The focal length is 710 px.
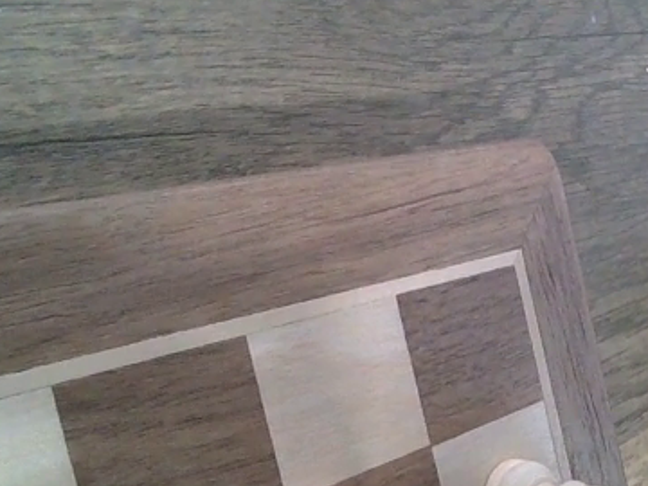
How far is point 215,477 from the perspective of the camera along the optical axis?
115 mm

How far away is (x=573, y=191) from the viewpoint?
0.638 ft

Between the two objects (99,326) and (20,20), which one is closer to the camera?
(99,326)

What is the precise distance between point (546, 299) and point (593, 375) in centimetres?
2.2

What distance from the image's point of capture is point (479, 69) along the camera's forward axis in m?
0.185

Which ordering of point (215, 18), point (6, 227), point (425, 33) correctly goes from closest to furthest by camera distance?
point (6, 227)
point (215, 18)
point (425, 33)

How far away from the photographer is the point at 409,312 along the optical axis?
0.136m

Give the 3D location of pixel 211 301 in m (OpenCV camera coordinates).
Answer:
(-0.018, 0.010, 0.119)

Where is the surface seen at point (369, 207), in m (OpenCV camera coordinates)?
(0.009, -0.007, 0.135)

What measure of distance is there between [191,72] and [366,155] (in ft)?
0.138

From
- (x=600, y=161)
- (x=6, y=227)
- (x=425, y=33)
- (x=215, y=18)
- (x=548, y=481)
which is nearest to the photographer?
(x=6, y=227)

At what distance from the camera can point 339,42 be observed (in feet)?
0.548

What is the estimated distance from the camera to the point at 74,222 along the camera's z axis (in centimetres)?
11.2

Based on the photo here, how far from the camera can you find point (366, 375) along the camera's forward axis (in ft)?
0.425

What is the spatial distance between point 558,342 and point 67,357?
0.100 meters

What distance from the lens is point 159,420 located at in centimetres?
11.3

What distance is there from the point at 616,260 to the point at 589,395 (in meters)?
0.060

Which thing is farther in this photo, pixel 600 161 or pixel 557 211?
pixel 600 161

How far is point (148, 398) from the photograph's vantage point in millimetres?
113

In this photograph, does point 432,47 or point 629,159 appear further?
point 629,159

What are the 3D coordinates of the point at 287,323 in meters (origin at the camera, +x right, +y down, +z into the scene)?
(-0.006, 0.014, 0.124)
